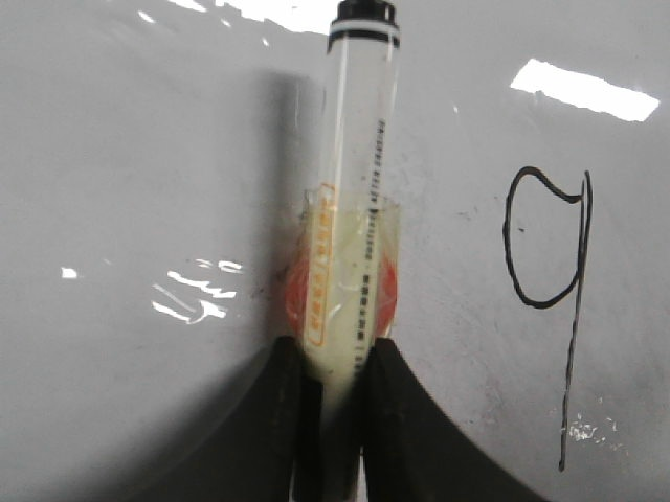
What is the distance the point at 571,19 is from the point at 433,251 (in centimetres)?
10.0

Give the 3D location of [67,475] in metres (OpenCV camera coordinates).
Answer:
(-0.051, 0.047, 0.099)

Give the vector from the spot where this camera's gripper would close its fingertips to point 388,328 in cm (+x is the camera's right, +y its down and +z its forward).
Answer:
(1.3, -1.0, 0.5)

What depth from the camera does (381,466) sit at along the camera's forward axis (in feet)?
0.282

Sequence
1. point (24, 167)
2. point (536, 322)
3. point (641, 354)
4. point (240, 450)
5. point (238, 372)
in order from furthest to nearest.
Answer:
point (641, 354) > point (536, 322) > point (238, 372) > point (24, 167) > point (240, 450)

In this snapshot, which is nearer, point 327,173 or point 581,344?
point 327,173

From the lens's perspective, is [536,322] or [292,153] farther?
[536,322]

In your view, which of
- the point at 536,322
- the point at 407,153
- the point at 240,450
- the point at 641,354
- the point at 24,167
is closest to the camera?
the point at 240,450

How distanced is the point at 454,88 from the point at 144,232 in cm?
9.5

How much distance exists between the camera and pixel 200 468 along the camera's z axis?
0.067 m

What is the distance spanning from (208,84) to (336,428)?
76mm

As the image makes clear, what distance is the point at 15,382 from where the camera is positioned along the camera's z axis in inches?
3.71

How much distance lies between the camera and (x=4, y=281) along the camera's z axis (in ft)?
0.305

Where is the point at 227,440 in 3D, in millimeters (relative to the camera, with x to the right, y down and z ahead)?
(-15, 30, 74)

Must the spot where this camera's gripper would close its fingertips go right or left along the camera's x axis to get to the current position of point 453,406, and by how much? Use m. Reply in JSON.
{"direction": "right", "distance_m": 0.034}

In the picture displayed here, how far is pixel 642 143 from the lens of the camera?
20.0cm

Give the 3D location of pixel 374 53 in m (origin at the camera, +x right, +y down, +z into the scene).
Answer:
(0.007, -0.033, 0.098)

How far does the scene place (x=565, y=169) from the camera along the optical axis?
176mm

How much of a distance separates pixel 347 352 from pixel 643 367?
0.154 metres

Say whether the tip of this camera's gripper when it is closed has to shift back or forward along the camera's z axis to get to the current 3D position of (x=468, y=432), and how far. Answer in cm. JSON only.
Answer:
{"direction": "forward", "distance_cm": 3.2}

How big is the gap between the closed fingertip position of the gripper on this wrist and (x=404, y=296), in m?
0.032

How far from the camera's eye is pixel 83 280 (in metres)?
0.099

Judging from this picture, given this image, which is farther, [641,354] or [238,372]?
[641,354]

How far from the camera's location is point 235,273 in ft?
0.377

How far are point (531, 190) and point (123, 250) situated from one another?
12.4cm

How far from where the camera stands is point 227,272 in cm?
11.4

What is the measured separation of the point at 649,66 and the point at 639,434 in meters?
0.142
